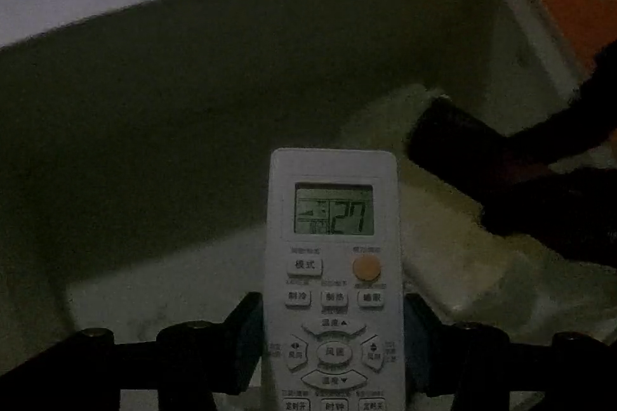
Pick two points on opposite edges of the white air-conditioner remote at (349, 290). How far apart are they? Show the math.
Real span ≈ 4.1 cm
Endpoints: (263, 292), (403, 290)
Span in the image = sqrt((403 - 263)^2 + (292 - 290)^2) = 140 px
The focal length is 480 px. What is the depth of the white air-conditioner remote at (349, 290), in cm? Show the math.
Distance = focal length * real span / span in the image = 480 * 4.1 / 140 = 14.1 cm
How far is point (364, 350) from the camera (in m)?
0.13
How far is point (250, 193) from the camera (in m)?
0.29
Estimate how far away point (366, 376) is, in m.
0.13
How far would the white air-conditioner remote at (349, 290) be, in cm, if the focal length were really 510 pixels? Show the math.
Distance = focal length * real span / span in the image = 510 * 4.1 / 140 = 14.9 cm
